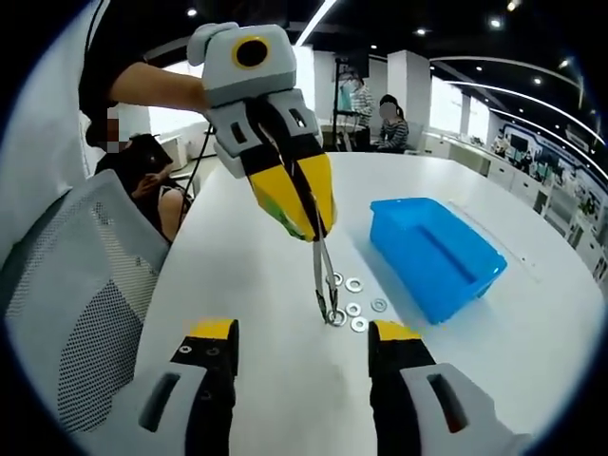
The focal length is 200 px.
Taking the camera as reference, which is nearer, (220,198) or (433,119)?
(220,198)

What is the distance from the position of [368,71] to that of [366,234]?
176.7 cm

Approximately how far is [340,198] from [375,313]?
0.826 ft

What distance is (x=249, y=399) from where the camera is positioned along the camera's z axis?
105 millimetres

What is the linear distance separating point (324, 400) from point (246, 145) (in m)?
0.185

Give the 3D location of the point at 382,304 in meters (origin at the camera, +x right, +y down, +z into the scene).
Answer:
(0.077, 0.072, 0.180)

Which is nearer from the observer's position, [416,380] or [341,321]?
[416,380]

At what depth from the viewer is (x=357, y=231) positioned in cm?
28.5

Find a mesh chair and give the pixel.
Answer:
[85,313]

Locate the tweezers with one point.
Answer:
(323, 275)

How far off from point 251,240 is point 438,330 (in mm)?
251

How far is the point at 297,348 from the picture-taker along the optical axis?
146mm

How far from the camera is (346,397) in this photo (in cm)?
10.8

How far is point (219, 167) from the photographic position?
0.590 m

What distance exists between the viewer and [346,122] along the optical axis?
6.214ft

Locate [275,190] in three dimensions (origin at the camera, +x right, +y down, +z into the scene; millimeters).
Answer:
(-16, -22, 107)

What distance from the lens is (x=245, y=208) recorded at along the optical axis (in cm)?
34.6

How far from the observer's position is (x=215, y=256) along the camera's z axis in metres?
0.239
